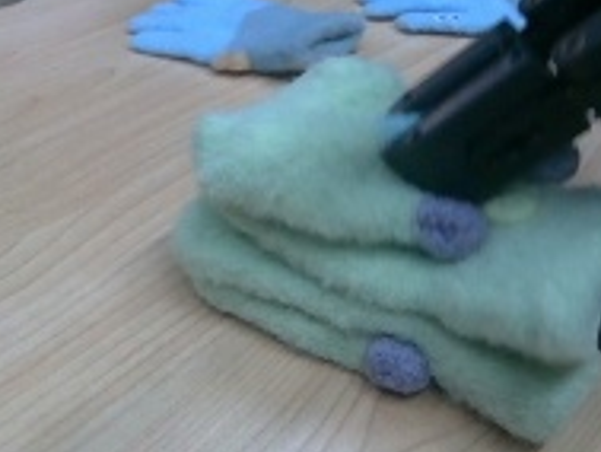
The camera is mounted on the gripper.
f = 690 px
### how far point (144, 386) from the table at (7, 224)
0.091 m

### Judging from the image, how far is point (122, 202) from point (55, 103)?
0.094 m

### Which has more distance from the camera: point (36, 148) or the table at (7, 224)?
Point (36, 148)

